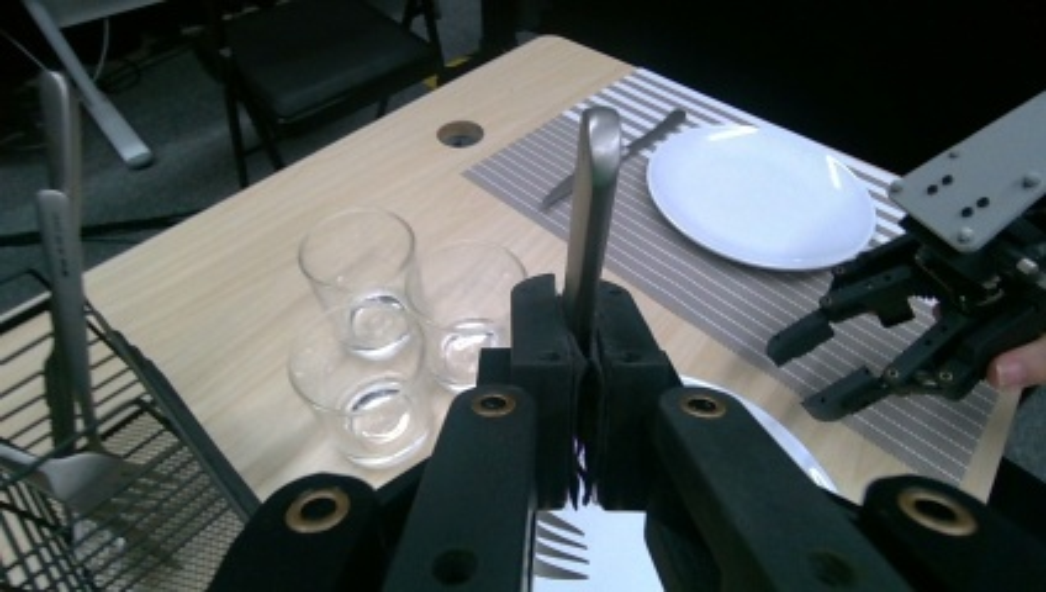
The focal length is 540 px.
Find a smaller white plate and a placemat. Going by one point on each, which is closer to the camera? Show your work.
Smaller white plate: pixel (753, 191), depth ≈ 50.4 cm
Placemat: pixel (743, 302), depth ≈ 42.7 cm
Depths: 42.7 < 50.4
Answer: placemat
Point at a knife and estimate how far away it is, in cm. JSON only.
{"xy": [553, 193], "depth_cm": 49.8}
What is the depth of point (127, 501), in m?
0.264
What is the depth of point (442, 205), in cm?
49.4
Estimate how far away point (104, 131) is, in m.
1.580
